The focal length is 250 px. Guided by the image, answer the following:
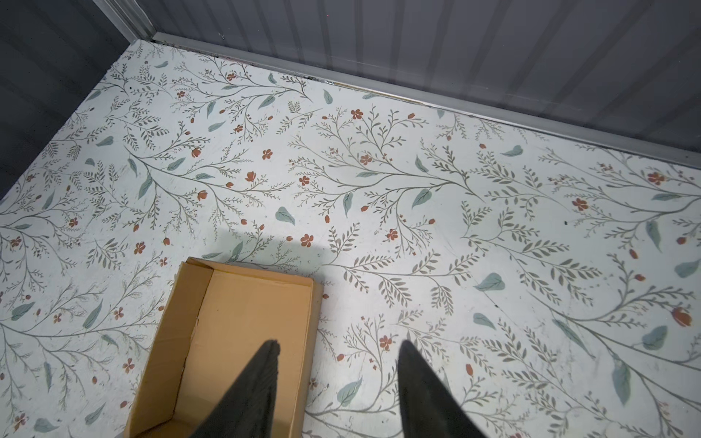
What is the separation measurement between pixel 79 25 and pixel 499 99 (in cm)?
73.7

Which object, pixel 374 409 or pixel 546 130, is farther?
pixel 546 130

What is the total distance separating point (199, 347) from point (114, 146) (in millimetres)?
349

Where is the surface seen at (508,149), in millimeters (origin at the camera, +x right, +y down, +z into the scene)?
(225, -78, 324)

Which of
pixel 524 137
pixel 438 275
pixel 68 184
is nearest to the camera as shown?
pixel 438 275

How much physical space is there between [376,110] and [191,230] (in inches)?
12.21

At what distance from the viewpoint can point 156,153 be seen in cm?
39.3

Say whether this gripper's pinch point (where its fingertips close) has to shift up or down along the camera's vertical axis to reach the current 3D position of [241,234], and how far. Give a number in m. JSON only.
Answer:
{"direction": "up", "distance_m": 0.023}

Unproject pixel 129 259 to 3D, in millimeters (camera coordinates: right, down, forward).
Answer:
(-283, 60, 337)

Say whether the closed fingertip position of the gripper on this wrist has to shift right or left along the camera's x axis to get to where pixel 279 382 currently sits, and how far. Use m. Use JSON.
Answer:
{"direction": "left", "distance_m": 0.061}

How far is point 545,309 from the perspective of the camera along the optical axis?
25.9 centimetres

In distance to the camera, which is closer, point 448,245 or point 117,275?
point 448,245

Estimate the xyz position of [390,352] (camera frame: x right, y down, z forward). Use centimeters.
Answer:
(5.7, 14.0, 26.3)

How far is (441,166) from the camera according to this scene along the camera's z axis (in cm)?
32.7

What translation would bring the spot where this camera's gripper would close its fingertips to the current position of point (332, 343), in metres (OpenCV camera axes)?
(-0.005, 0.085, 0.178)

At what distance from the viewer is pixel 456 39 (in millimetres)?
315

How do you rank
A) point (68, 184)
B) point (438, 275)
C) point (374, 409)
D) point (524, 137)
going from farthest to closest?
point (68, 184) > point (524, 137) > point (438, 275) > point (374, 409)

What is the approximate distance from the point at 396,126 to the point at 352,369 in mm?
298

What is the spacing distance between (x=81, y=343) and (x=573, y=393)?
1.793 ft

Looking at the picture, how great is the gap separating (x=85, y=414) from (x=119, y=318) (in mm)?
96

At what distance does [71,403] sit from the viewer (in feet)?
0.930

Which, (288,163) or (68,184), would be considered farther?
(68,184)

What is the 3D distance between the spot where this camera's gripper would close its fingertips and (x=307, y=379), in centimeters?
19.3

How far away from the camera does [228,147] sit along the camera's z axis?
0.380m

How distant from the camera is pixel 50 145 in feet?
1.402

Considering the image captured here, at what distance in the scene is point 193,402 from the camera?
268mm

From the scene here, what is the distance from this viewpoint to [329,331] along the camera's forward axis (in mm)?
277
